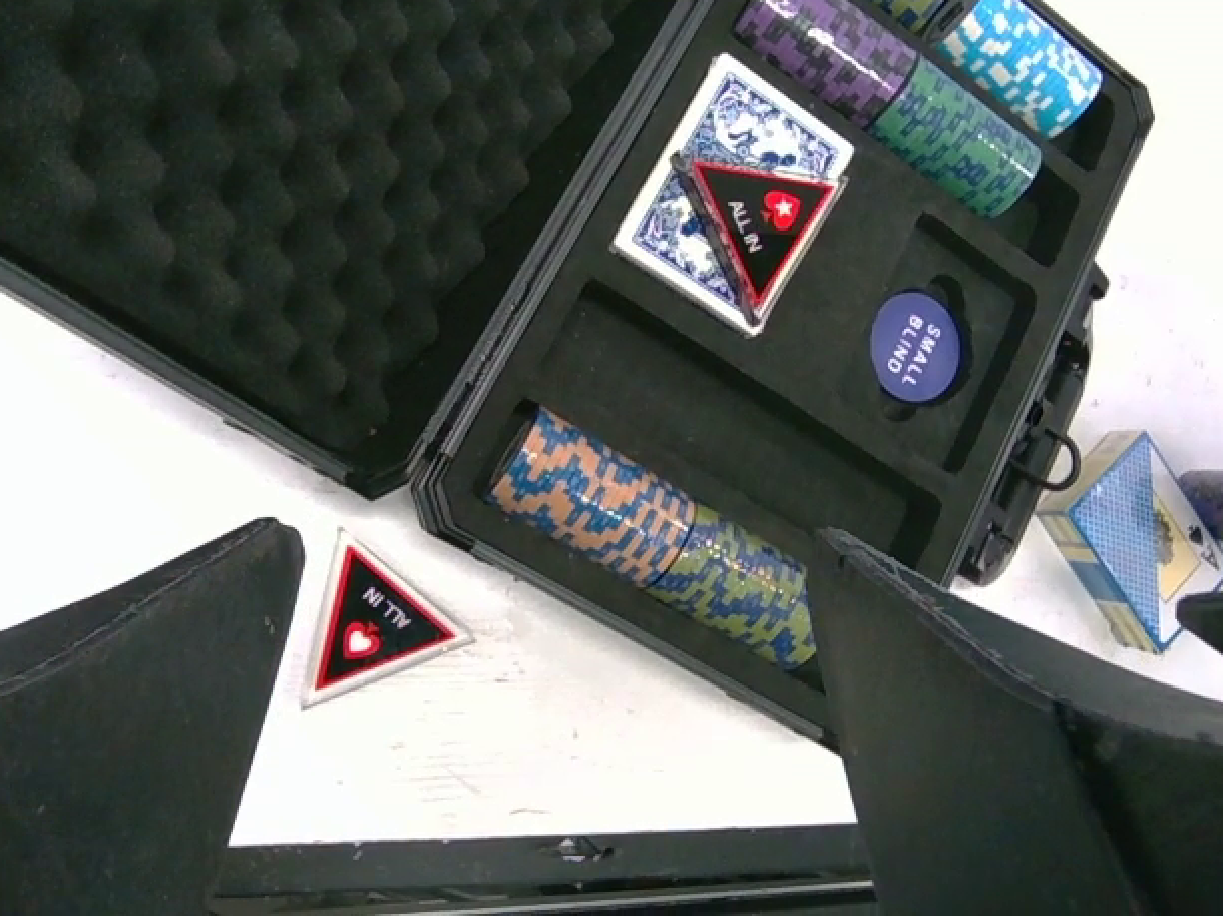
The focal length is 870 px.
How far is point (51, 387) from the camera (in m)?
0.317
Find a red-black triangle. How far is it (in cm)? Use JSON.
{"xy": [379, 630], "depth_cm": 34.1}
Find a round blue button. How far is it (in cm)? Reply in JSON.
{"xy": [917, 339], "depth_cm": 37.6}
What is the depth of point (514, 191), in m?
0.313
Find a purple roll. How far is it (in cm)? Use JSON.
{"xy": [804, 29], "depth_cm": 33.2}
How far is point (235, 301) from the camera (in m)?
0.243
